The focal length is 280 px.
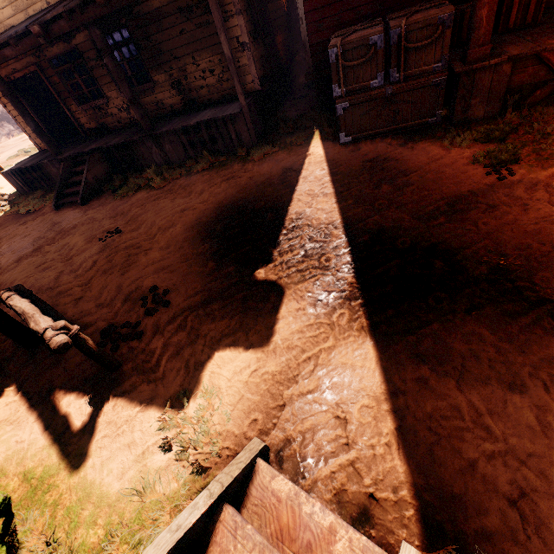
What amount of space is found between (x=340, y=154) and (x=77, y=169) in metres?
8.14

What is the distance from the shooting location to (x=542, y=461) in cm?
182

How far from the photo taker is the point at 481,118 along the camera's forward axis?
5309mm

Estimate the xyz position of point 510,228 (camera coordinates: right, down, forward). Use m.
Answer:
(2.76, -0.58, 3.28)

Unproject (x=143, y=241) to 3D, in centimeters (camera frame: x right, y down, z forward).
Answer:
(-264, -69, 547)

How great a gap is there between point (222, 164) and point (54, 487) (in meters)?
6.99

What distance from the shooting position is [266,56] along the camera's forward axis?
343 inches

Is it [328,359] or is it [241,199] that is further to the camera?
[241,199]

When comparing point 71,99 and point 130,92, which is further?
point 71,99

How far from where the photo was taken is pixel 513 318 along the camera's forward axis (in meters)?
2.53

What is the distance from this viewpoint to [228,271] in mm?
4145

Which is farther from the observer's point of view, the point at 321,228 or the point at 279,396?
the point at 321,228

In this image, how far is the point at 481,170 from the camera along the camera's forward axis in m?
4.22

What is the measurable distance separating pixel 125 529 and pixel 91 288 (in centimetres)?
379

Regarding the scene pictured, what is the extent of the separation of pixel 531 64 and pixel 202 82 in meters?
7.91

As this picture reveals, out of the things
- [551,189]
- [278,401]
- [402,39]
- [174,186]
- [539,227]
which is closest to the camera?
[278,401]

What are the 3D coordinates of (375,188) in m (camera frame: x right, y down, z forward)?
(1.66, -1.50, 4.68)

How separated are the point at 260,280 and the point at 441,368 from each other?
7.50ft

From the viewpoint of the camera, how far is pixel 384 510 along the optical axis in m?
1.87

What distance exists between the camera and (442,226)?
361 cm

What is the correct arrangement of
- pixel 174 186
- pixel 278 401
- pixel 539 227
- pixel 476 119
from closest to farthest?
pixel 278 401
pixel 539 227
pixel 476 119
pixel 174 186

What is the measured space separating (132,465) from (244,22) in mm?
9577

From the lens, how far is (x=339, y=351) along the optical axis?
2.77 m
